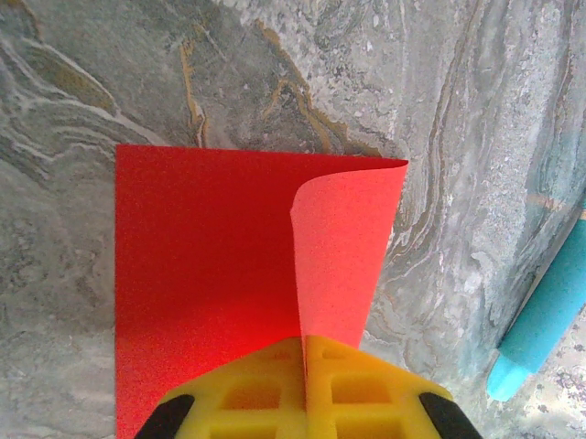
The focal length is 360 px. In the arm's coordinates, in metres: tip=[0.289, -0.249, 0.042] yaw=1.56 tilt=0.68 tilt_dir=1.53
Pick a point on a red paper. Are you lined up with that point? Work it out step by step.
Red paper: pixel (208, 290)
Where the gripper would land if it went straight down: (261, 315)
Error right in the picture ~ -0.013 m
Error up in the picture ~ 0.014 m
Picture right, in the arm's axes = (cos(yaw), sin(yaw)) = (cos(1.56), sin(1.56)) = (0.011, 1.000)
Picture up, in the arm's axes = (-sin(yaw), cos(yaw)) = (-1.000, 0.011)
Move = error right * picture right + error up * picture up = -0.013 * (0.011, 1.000) + 0.014 * (-1.000, 0.011) = (-0.014, -0.013) m
Target = tip + move = (0.289, -0.249) + (-0.014, -0.013) = (0.275, -0.262) m
Distance to move = sqrt((-0.014)**2 + (-0.013)**2) = 0.019 m
Lined up (within 0.02 m)? 0.019 < 0.02, so yes
